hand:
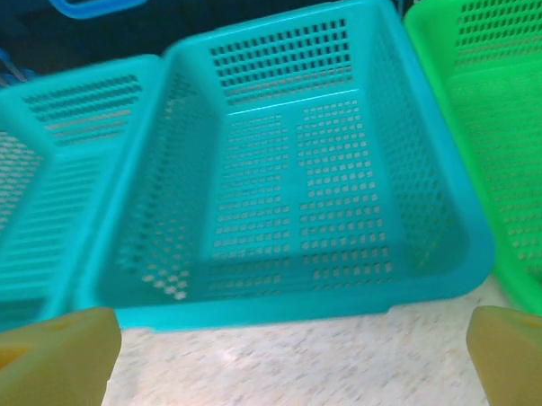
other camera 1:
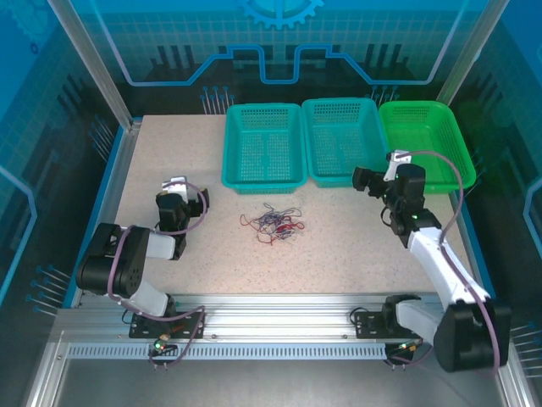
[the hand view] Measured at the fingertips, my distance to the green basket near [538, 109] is 0.401 metres.
